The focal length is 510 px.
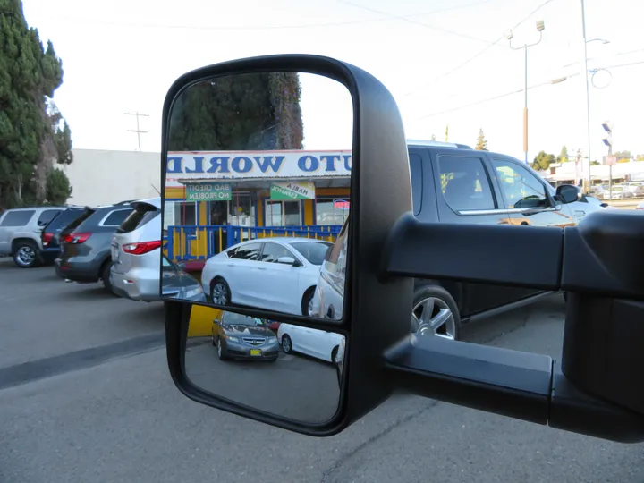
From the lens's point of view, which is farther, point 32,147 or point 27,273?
point 32,147

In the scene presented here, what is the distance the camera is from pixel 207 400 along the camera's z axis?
3.55 ft

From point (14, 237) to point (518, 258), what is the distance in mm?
18118

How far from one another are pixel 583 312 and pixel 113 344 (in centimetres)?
644

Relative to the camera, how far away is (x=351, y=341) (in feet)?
2.59

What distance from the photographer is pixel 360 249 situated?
79 cm

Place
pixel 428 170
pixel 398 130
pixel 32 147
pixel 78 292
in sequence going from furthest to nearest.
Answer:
pixel 32 147
pixel 78 292
pixel 428 170
pixel 398 130

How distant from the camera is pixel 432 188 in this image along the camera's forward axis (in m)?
2.28

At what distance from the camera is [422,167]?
294 centimetres

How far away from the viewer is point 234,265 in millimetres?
958

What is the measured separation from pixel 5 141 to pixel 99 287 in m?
12.4

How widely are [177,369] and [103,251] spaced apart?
9997 mm

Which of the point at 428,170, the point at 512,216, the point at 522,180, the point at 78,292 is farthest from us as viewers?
the point at 78,292

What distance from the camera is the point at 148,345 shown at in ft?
20.3

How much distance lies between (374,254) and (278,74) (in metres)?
0.39

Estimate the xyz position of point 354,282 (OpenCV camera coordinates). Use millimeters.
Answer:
(50, 63, 778)

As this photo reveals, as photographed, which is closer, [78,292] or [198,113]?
[198,113]

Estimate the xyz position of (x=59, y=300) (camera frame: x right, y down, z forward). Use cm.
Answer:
(-509, 114, 980)

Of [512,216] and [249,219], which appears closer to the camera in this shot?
[249,219]

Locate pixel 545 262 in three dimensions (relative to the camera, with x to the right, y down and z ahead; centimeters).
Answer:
(32, 3, 71)

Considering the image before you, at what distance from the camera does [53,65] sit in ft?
71.3

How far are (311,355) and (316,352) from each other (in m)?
0.01

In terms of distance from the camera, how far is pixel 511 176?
353 cm
